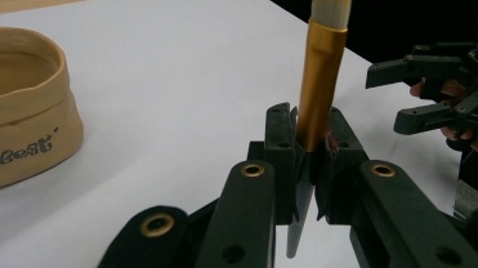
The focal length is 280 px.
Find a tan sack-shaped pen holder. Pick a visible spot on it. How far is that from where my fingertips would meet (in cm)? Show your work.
Where the fingertips would meet: at (297, 132), depth ≈ 11.4 cm
Tan sack-shaped pen holder: at (40, 123), depth ≈ 17.0 cm
Ahead = object depth - fingertip depth = 17.0 - 11.4 = 5.6 cm
Right of the fingertips ≈ -15.3 cm
Down from the fingertips ≈ -0.2 cm
Straight-line distance = √(ahead² + right² + down²) = √(5.6² + (-15.3)² + (-0.2)²) = 16.3 cm
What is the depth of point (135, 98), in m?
0.272
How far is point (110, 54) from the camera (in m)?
0.301
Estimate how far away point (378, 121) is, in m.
0.366
